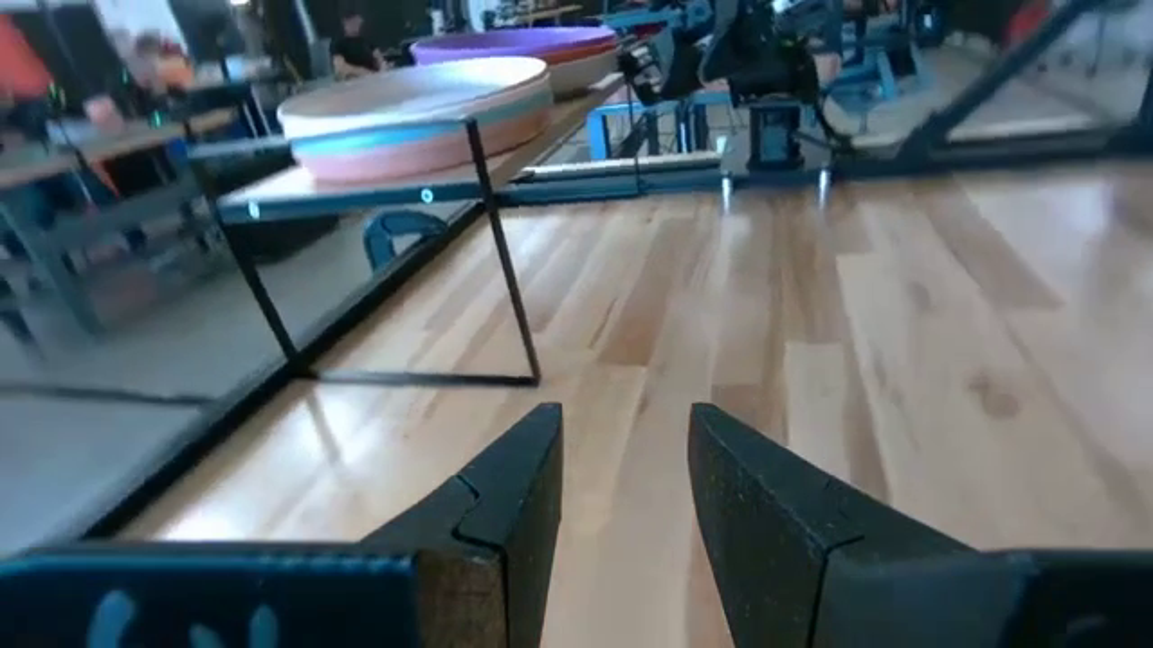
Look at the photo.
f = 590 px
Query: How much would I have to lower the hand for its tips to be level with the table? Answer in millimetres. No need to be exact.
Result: 154
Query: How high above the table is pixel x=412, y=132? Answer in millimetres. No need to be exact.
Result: 177
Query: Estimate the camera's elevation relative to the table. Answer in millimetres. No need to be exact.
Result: 225
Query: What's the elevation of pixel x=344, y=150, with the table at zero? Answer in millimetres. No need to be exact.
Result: 172
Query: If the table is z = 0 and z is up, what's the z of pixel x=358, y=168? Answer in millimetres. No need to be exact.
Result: 159
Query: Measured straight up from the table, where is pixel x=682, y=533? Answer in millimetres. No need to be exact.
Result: 0
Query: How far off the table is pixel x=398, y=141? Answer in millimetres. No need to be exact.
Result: 173
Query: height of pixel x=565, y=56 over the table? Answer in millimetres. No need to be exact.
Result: 186
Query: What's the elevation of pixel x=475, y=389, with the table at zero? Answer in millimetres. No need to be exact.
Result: 0
